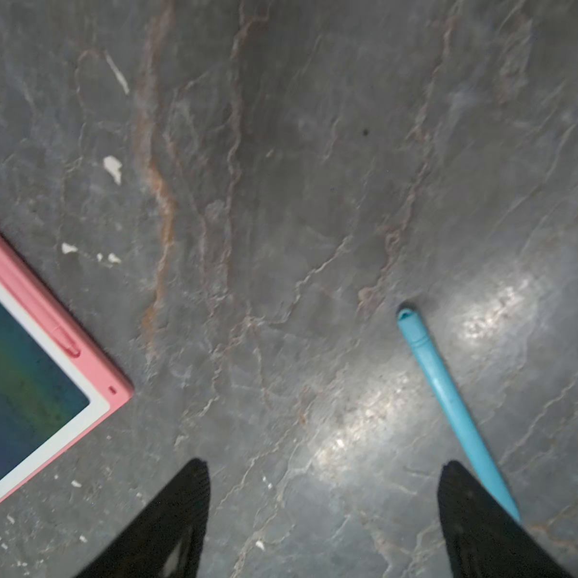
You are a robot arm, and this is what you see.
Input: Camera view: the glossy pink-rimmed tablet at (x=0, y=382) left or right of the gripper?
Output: In the photo, the glossy pink-rimmed tablet at (x=0, y=382) is found to the left of the gripper.
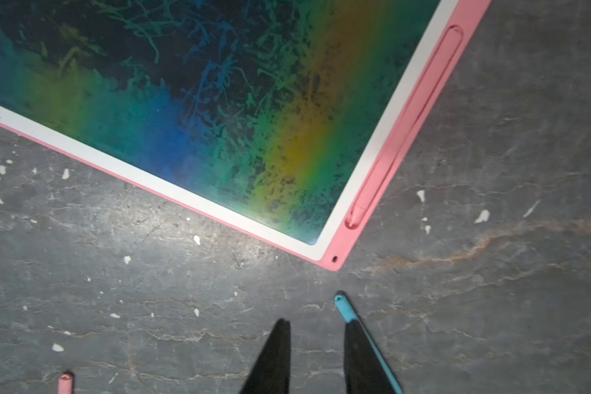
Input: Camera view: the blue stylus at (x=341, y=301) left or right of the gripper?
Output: In the photo, the blue stylus at (x=341, y=301) is found to the right of the gripper.
